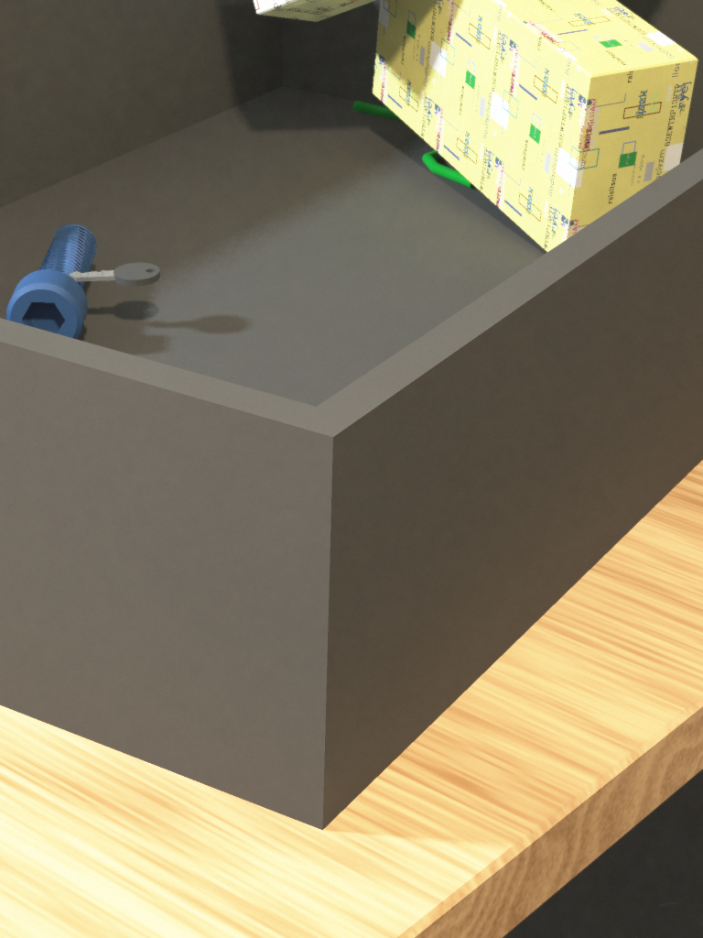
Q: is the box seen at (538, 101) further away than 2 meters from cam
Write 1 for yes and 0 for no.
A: 0
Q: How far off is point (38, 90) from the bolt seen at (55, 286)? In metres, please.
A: roughly 0.205 meters
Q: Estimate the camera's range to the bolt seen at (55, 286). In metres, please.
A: roughly 0.830 meters
